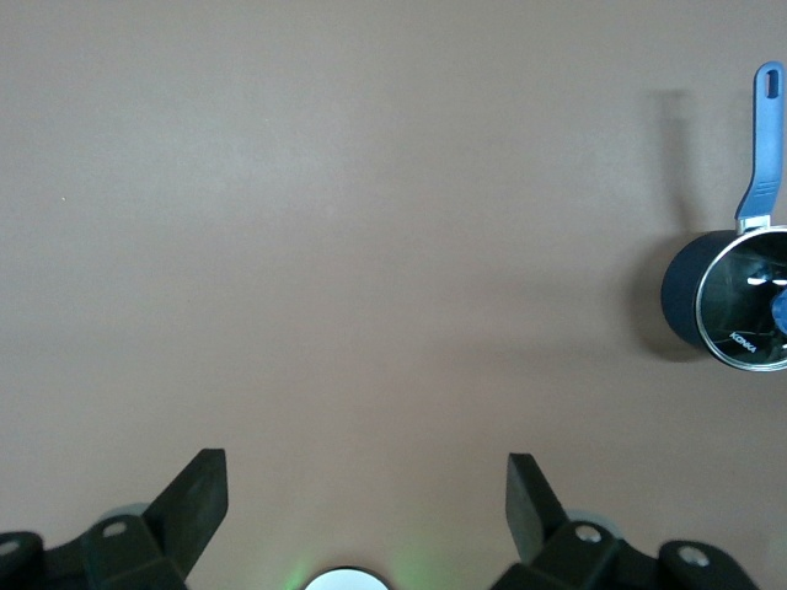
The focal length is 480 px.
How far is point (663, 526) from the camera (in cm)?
69.5
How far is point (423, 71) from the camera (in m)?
0.59
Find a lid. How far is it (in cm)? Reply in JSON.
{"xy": [742, 300], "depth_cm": 57.9}
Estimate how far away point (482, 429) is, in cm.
67.0
